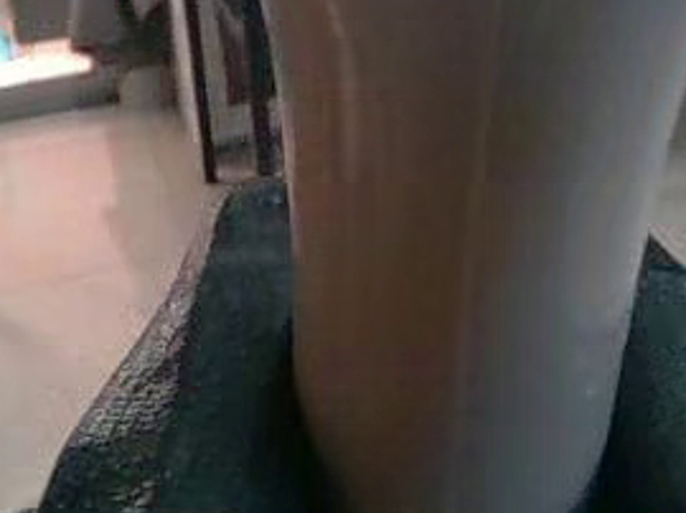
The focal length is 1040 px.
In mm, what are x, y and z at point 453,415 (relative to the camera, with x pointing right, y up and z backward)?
(6, -8, -57)

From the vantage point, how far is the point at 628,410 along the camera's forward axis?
0.221ft

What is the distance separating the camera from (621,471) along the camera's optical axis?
66mm

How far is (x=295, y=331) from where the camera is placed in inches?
2.46

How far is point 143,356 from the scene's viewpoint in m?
0.068

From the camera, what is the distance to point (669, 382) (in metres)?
0.067

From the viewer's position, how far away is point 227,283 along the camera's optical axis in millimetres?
69

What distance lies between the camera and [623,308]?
0.057 meters

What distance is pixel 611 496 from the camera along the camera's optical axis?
0.066m

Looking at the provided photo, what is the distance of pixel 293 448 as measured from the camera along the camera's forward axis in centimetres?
6.3

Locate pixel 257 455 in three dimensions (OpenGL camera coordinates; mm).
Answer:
(-5, -11, -60)
